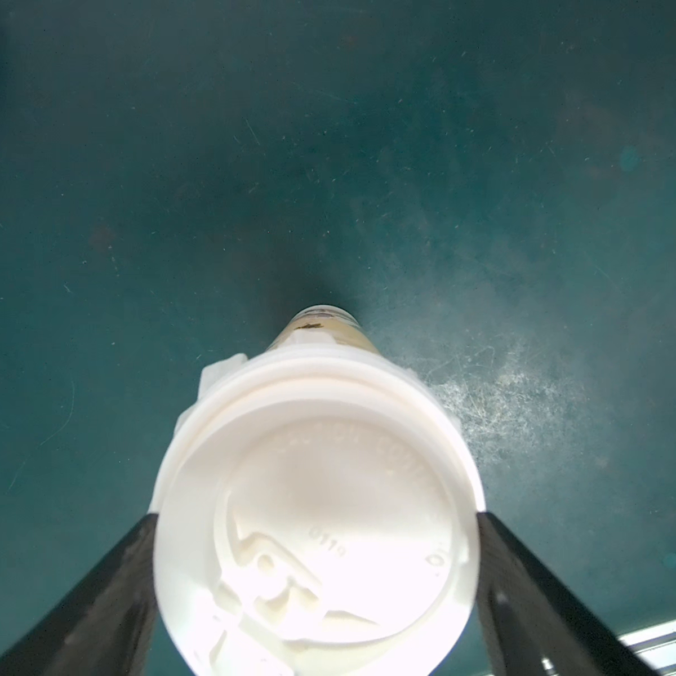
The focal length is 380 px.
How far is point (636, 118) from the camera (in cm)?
22.9
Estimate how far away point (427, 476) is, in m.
0.088
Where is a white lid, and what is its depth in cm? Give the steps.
Pixel: (320, 491)
Edge pixels: (156, 510), (478, 510)
Size in pixels = 478 − 156 = 322 px
Physical size ≈ 7.6 cm
Distance = focal length × physical size ÷ size in pixels = 380 × 7.6 ÷ 322 = 9.0 cm
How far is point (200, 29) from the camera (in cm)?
22.7
